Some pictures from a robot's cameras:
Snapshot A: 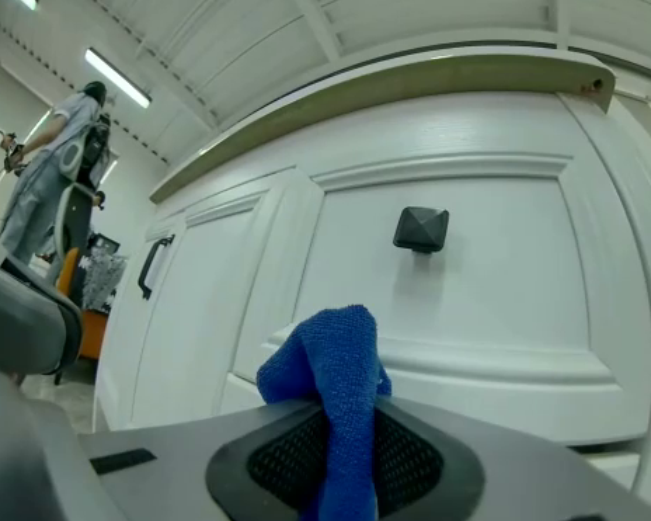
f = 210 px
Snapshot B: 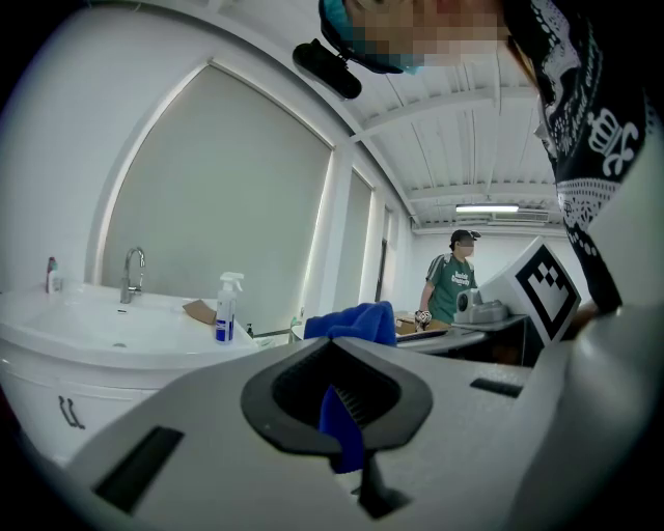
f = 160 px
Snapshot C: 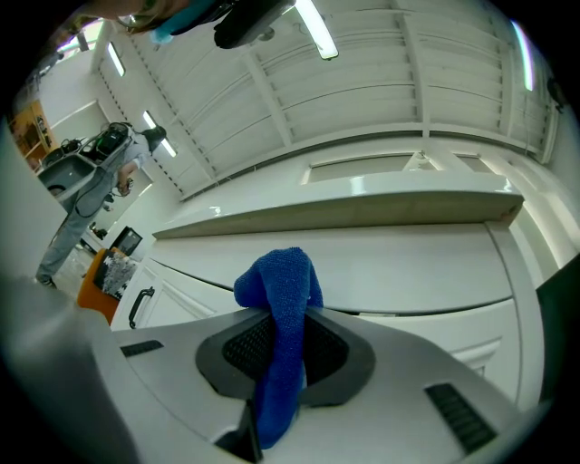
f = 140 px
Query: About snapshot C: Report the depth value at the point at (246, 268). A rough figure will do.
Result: It's roughly 7 inches from the lens.
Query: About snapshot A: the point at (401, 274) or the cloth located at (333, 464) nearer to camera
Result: That would be the cloth located at (333, 464).
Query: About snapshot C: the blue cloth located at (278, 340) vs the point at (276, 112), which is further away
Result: The point at (276, 112), I'd say.
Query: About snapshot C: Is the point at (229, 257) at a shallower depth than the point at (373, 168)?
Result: Yes.
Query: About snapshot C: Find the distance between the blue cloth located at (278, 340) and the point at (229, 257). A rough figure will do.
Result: About 6 inches apart.
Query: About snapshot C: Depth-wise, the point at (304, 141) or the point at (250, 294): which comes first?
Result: The point at (250, 294) is the nearer one.
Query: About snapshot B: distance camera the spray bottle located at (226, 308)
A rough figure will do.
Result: It's about 17 inches away.
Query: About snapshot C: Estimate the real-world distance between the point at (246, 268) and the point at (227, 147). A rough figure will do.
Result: Roughly 115 inches.
